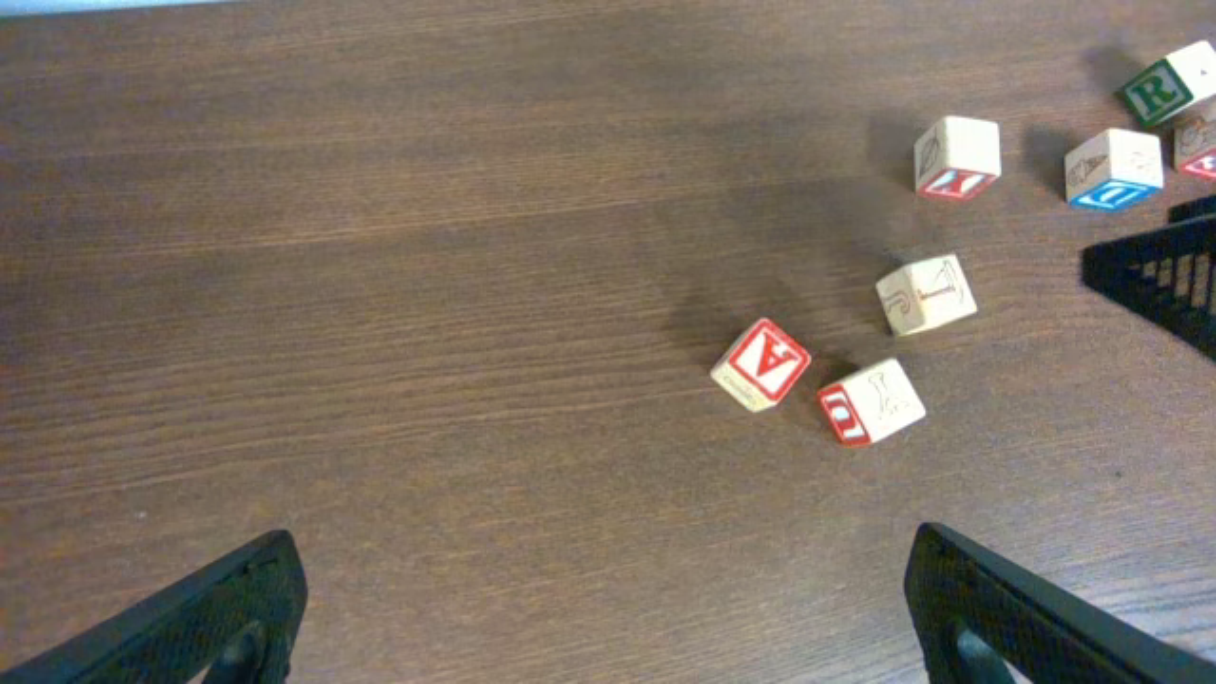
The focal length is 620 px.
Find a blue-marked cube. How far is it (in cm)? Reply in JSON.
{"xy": [1112, 168], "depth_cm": 32.4}
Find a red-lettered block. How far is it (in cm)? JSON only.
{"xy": [757, 371], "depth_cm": 27.9}
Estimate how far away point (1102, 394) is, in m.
0.33
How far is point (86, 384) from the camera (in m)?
0.28
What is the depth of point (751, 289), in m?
0.32
